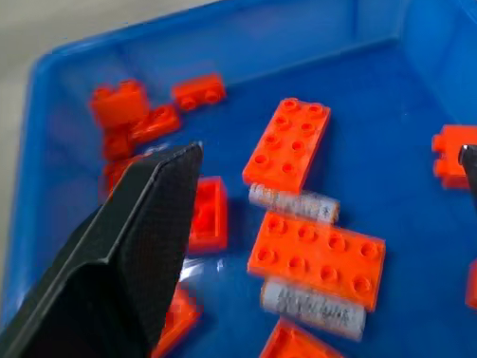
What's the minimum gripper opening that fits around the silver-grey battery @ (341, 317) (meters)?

0.014 meters

